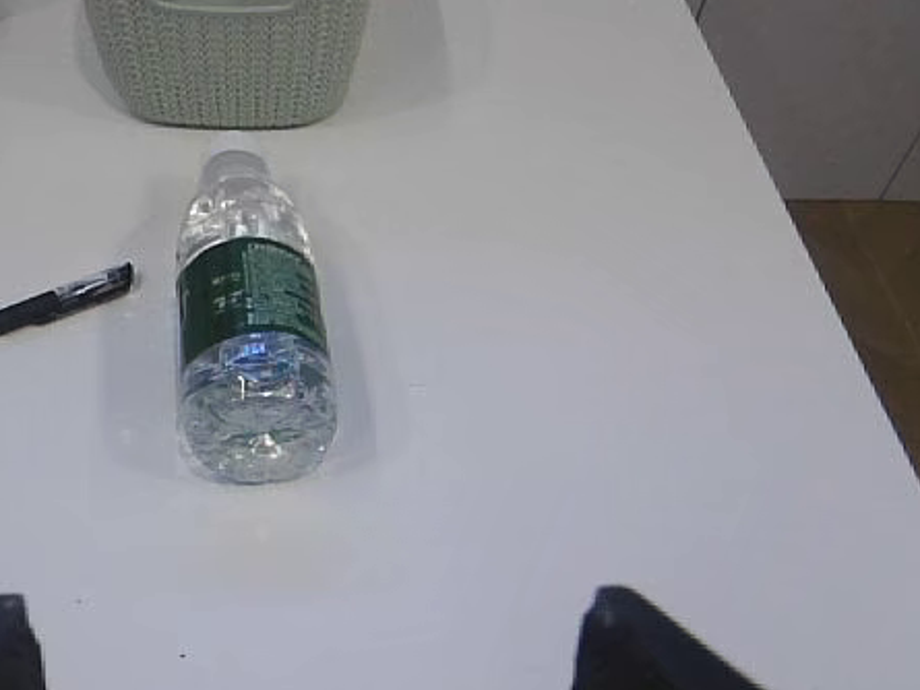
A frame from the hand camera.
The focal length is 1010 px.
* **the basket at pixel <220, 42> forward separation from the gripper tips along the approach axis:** 42.6 centimeters
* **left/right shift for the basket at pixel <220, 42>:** Left by 3.2 centimeters
